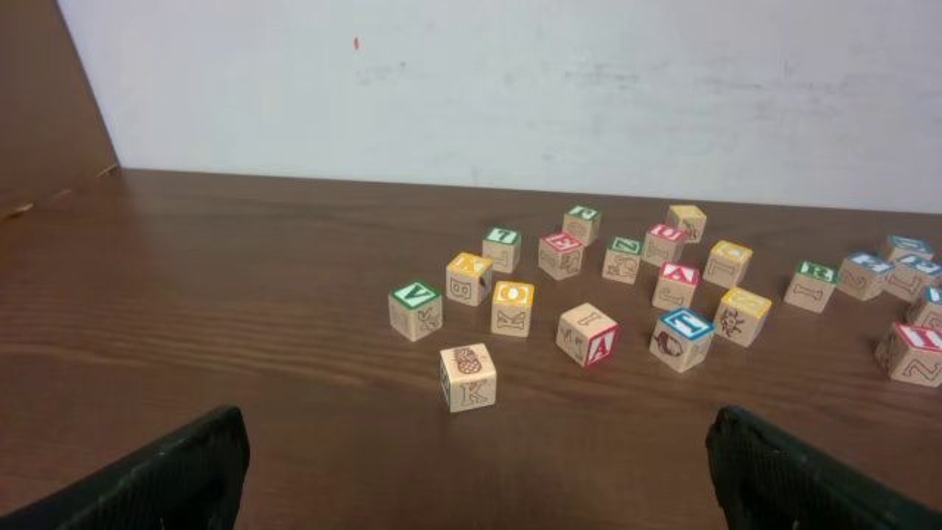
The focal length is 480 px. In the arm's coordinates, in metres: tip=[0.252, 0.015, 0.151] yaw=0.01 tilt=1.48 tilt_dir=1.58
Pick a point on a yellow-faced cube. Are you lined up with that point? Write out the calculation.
Yellow-faced cube: at (511, 308)
Spot straight below the gripper: below the picture
Offset right in the picture ≈ 0.032 m
Offset up in the picture ≈ 0.227 m
Picture right, in the arm's axes = (cos(yaw), sin(yaw)) = (cos(0.01), sin(0.01)) = (1.000, 0.010)
Picture up, in the arm's axes = (-sin(yaw), cos(yaw)) = (-0.010, 1.000)
Move = offset right × picture right + offset up × picture up = 0.032 × (1.000, 0.010) + 0.227 × (-0.010, 1.000) = (0.030, 0.227) m
Target = tip + move = (0.252, 0.015) + (0.030, 0.227) = (0.282, 0.242) m
Length of the move = √(0.030² + 0.227²) = 0.229 m
Lined up (within 0.02 m)? 0.229 ≥ 0.02, so no
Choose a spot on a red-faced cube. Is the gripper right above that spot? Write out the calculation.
Red-faced cube: at (679, 278)
Spot straight below the gripper: below the picture
Offset right in the picture ≈ 0.172 m
Offset up in the picture ≈ 0.266 m
Picture right, in the arm's axes = (cos(yaw), sin(yaw)) = (cos(0.01), sin(0.01)) = (1.000, 0.010)
Picture up, in the arm's axes = (-sin(yaw), cos(yaw)) = (-0.010, 1.000)
Move = offset right × picture right + offset up × picture up = 0.172 × (1.000, 0.010) + 0.266 × (-0.010, 1.000) = (0.169, 0.268) m
Target = tip + move = (0.252, 0.015) + (0.169, 0.268) = (0.421, 0.283) m
Length of the move = √(0.169² + 0.268²) = 0.317 m
Lined up (within 0.02 m)? 0.317 ≥ 0.02, so no
